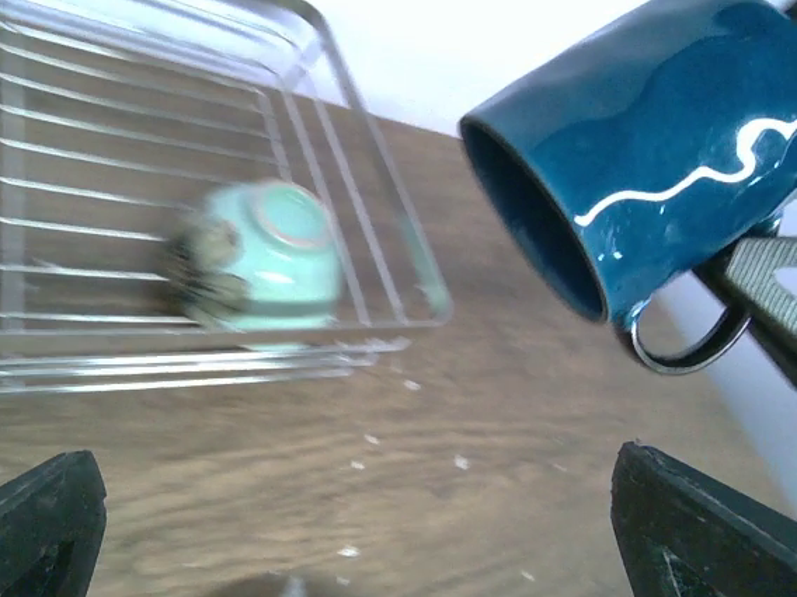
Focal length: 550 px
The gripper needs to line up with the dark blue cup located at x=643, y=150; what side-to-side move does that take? Right: 81 millimeters
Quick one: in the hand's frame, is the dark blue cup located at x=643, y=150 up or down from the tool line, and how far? Up: 40 millimeters
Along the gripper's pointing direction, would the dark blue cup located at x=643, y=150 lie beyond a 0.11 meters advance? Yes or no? No
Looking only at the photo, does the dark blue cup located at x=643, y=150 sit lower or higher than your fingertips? Higher
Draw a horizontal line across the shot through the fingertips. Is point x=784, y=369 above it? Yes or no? Yes
